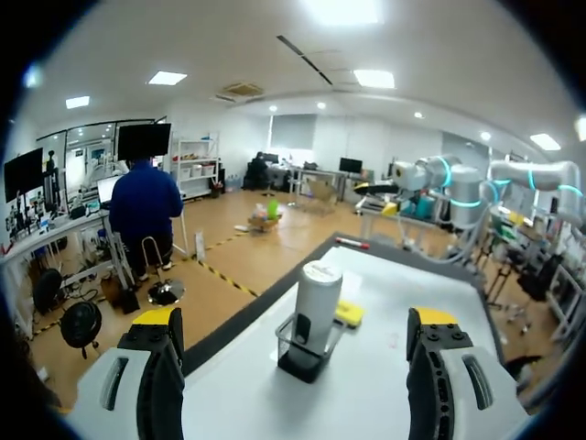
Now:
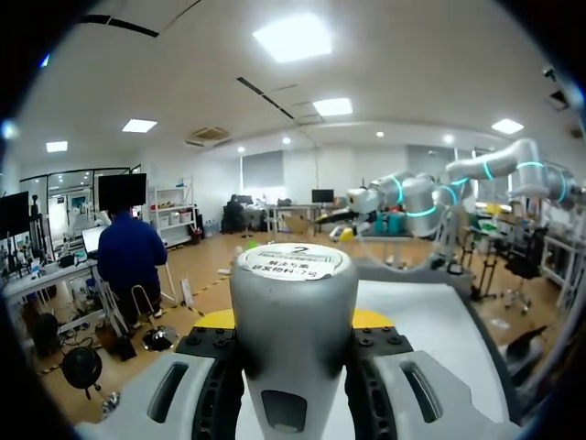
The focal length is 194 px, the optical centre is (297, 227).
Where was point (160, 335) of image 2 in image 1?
[166, 288]
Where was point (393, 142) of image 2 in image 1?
[430, 126]
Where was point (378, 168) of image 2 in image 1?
[411, 148]
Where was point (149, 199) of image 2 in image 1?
[172, 150]
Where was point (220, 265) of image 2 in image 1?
[237, 221]
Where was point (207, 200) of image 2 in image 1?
[232, 155]
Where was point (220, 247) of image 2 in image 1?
[239, 203]
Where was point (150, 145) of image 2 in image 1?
[178, 97]
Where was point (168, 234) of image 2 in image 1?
[187, 186]
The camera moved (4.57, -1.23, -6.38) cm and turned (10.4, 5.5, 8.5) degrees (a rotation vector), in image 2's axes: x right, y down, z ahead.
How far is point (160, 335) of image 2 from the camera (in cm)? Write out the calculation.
Same point in image 1: (166, 288)
Lens distortion: too large to triangulate
Depth by eye ≈ 115.8 cm
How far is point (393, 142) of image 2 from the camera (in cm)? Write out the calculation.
Same point in image 1: (430, 126)
Lens distortion: too large to triangulate
Depth by eye ≈ 435.0 cm
